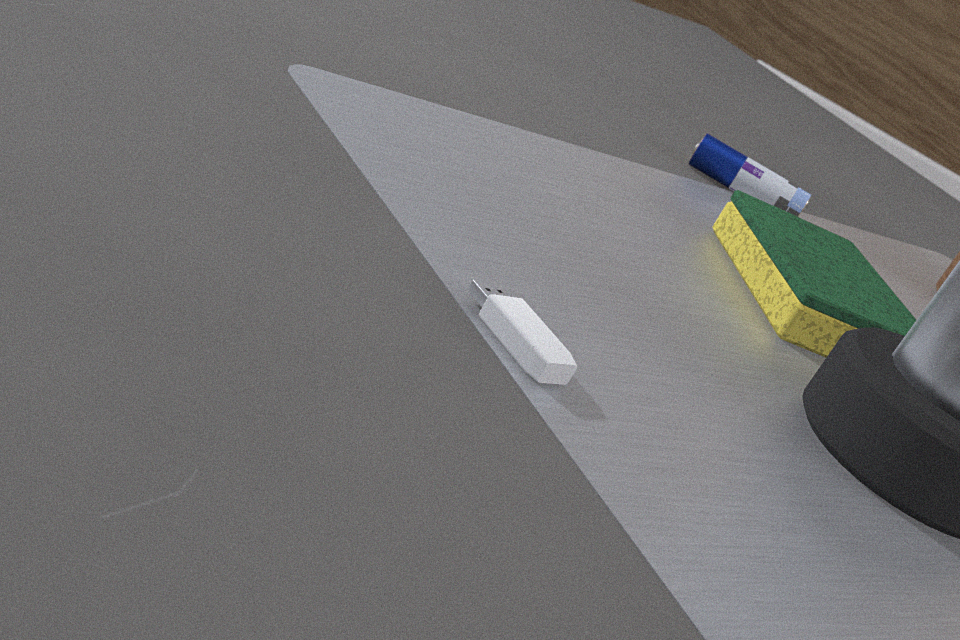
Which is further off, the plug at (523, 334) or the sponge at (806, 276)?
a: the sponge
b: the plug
a: the sponge
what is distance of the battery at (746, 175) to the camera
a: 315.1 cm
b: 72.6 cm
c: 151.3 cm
b: 72.6 cm
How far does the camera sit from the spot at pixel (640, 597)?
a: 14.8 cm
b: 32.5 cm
b: 32.5 cm
